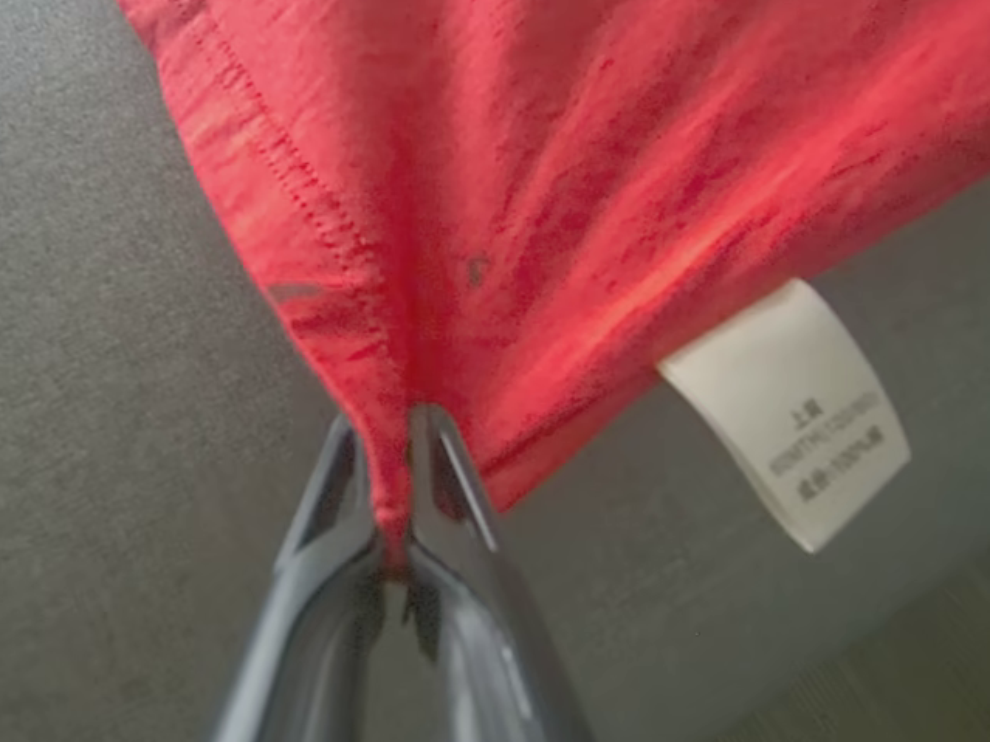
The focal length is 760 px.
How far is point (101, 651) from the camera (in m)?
0.134
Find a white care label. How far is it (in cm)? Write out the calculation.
Location: (789, 412)
Opposite edges: (730, 320), (871, 500)
Apparent span = sqrt((871 - 730)**2 + (500 - 320)**2) = 229 px
Physical span ~ 3.1 cm
Distance = focal length * physical span / apparent span = 760 * 3.1 / 229 = 10.3 cm
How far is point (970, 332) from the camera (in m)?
0.163
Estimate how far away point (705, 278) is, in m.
0.117
